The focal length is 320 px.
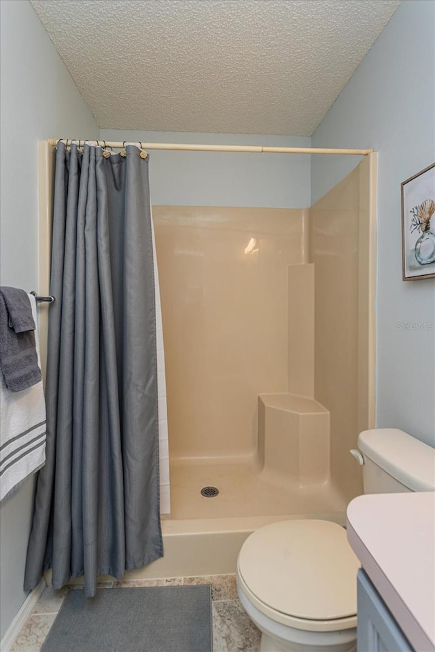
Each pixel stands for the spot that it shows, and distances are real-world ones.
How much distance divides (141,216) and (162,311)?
0.93 meters

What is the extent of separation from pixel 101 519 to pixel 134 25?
2108 millimetres

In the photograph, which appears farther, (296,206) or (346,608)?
(296,206)

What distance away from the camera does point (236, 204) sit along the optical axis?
2258mm

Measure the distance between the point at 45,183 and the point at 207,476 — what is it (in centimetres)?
189

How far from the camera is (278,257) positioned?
2303 millimetres

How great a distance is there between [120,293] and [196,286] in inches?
35.1

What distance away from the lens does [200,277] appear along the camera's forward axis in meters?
2.26

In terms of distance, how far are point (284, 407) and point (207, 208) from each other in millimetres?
1462

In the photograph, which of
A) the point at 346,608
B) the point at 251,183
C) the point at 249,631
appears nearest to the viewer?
the point at 346,608

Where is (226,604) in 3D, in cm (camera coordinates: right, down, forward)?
(4, 117, 134)

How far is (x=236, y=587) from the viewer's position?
143 centimetres

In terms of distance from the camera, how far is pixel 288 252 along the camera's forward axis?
7.56 ft

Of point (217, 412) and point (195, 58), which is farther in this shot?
point (217, 412)

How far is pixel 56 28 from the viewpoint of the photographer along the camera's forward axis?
53.4 inches

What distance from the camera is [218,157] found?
7.27ft

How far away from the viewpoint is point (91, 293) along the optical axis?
131 cm

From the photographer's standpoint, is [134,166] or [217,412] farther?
[217,412]

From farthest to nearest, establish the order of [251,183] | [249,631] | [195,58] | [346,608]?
[251,183] > [195,58] > [249,631] > [346,608]

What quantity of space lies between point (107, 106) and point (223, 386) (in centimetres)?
193

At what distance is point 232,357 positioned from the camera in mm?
2312

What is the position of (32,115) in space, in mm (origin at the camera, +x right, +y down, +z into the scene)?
(-736, -842, 1268)

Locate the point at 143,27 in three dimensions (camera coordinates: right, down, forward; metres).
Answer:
(-0.32, -1.27, 1.35)
